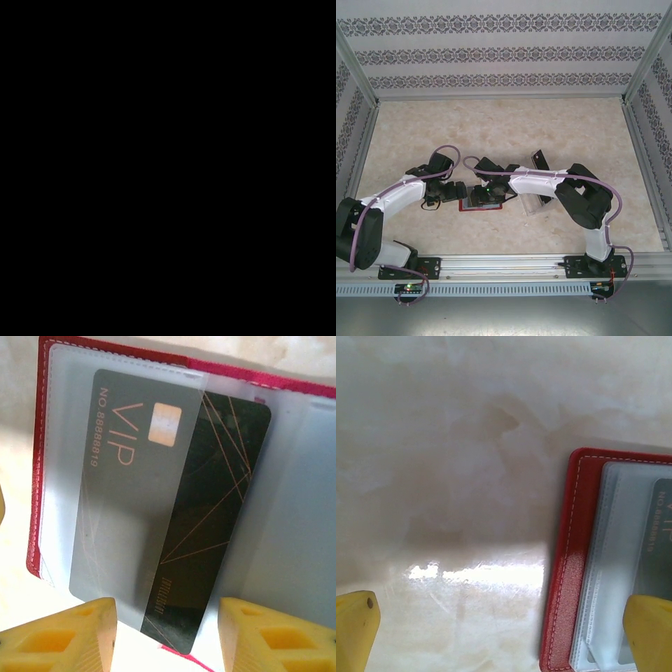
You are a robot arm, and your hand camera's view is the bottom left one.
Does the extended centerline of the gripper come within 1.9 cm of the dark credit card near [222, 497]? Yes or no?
no

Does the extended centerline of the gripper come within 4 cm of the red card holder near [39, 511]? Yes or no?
no

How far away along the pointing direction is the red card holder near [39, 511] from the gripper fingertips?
Something like 0.035 m.

